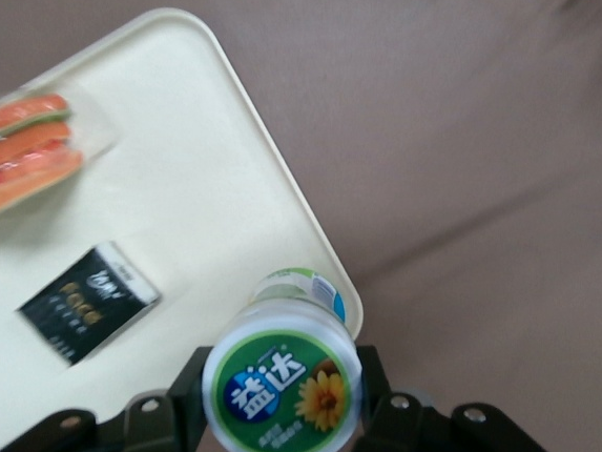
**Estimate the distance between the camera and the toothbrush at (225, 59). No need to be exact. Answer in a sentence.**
This photo doesn't show any toothbrush.

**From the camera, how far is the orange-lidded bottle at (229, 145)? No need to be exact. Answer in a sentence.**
This image doesn't seem to have an orange-lidded bottle in it.

